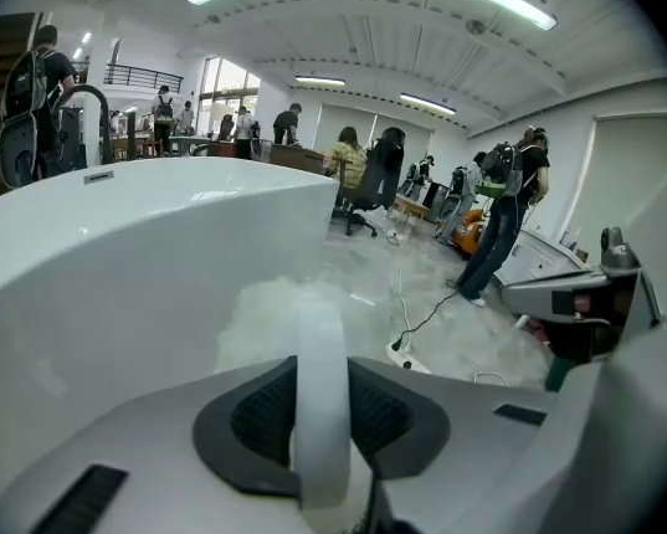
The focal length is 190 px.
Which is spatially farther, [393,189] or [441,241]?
[441,241]

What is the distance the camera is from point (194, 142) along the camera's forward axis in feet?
7.94

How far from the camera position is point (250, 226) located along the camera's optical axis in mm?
266

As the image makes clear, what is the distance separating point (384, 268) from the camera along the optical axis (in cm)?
146.1

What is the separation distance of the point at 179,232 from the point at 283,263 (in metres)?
0.33

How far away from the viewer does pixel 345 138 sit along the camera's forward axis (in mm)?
1815

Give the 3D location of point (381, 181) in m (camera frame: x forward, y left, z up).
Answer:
(1.745, -0.486, 0.834)

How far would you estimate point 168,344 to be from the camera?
164 millimetres

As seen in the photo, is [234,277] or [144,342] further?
[234,277]

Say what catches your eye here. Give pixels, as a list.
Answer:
- tub wall (102,275)
- handle (322,411)

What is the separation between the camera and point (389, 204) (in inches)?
78.73

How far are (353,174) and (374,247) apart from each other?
768mm

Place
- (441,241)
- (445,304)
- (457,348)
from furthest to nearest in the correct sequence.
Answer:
(441,241) → (445,304) → (457,348)

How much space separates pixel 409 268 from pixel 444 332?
71.5 centimetres

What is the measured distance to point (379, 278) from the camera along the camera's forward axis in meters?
1.30

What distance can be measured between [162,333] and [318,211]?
56.1cm

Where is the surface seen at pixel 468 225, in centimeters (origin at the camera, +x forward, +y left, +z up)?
(255.2, -207.7, 62.8)

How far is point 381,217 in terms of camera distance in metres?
3.19
